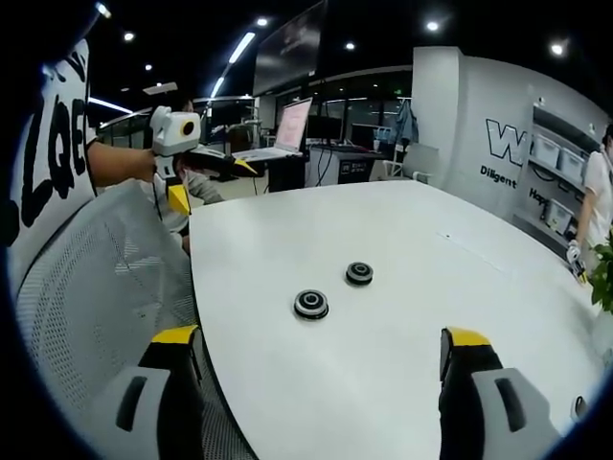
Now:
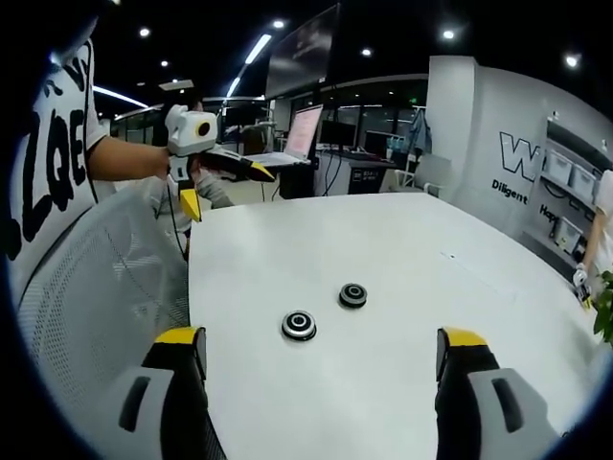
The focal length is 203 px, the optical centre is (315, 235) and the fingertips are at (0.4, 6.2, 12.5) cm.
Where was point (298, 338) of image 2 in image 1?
[311, 317]
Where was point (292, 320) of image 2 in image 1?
[304, 299]
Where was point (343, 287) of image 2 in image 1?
[349, 266]
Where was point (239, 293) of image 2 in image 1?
[245, 279]
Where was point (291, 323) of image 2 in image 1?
[304, 301]
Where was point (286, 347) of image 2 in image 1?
[300, 326]
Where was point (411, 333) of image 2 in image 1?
[417, 315]
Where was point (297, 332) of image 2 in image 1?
[310, 310]
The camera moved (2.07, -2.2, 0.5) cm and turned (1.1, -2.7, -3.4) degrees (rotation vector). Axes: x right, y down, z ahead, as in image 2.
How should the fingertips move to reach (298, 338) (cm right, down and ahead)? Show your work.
In image 1: (311, 317)
Lens distortion: too large to triangulate
Estimated depth ≈ 22.8 cm
Right of the camera ≈ -2.1 cm
Down from the camera ≈ 12.7 cm
Offset = (right, down, depth) − fingertips = (-2.1, 12.7, 22.8) − (0.4, 6.2, 12.5) = (-2.5, 6.5, 10.3) cm
If I closed now, would that point be between the fingertips? no
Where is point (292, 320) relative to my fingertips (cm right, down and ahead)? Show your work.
In image 1: (304, 299)
Lens distortion: small
With the camera's turn undone = (304, 299) rotated by (-1.1, 2.7, 3.4) degrees = (310, 303)
Parallax in x = 310 − 292 = 18 px
Pixels from centre = 310 − 315 = -5 px
Depth = (focal length × move right − pixels from centre × move ahead) ÷ parallax = (203 × 2.07 − (-5) × 0.5) ÷ 18 = (420.21 − (-2.5)) ÷ 18 = 422.71 ÷ 18 = 23.5 cm
Right of the camera ≈ -2.9 cm
Down from the camera ≈ 10.4 cm
Offset = (right, down, depth) − fingertips = (-2.9, 10.4, 23.5) − (0.4, 6.2, 12.5) = (-3.3, 4.2, 11.0) cm
If I closed now, would that point be between the fingertips? no
